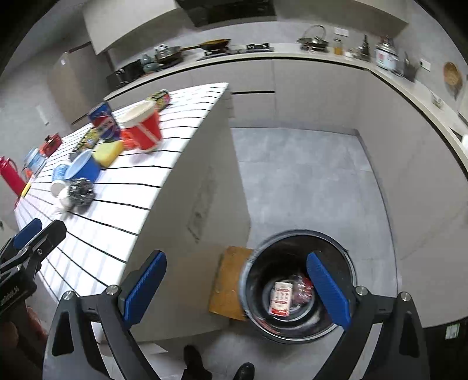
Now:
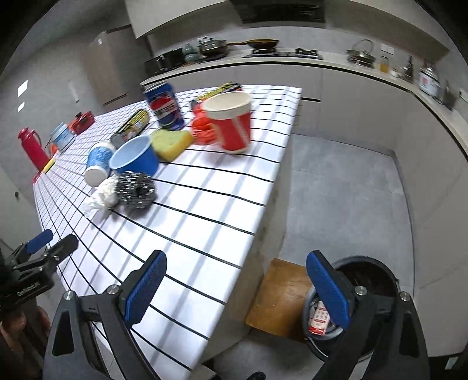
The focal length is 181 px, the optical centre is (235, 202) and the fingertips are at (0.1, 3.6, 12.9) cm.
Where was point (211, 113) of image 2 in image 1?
[124, 124]
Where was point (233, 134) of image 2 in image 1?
[142, 137]
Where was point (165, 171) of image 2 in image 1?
[104, 175]
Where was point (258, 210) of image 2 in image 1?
[156, 191]
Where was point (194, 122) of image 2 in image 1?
[122, 132]
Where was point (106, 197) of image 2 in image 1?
[63, 201]
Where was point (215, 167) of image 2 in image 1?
[134, 165]
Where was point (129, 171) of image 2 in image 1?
[75, 178]
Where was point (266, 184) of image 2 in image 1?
[166, 170]
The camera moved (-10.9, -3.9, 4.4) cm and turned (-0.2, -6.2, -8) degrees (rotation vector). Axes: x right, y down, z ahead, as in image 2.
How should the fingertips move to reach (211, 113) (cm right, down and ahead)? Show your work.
In image 1: (124, 124)
Lens distortion: too large to triangulate
Depth ≈ 21.1 cm
Right of the camera ≈ -3.0 cm
Down from the camera ≈ -11.4 cm
From the fingertips = (right, down, depth) - fingertips = (-3.0, -11.4, 21.1) - (0.1, 3.6, 12.9) = (-3.1, -15.0, 8.2) cm
Between the fingers? no
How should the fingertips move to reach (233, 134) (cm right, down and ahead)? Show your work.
In image 1: (142, 137)
Lens distortion: too large to triangulate
Depth ≈ 23.5 cm
Right of the camera ≈ -0.3 cm
Down from the camera ≈ -9.3 cm
From the fingertips = (right, down, depth) - fingertips = (-0.3, -9.3, 23.5) - (0.1, 3.6, 12.9) = (-0.4, -12.9, 10.6) cm
Between the fingers? no
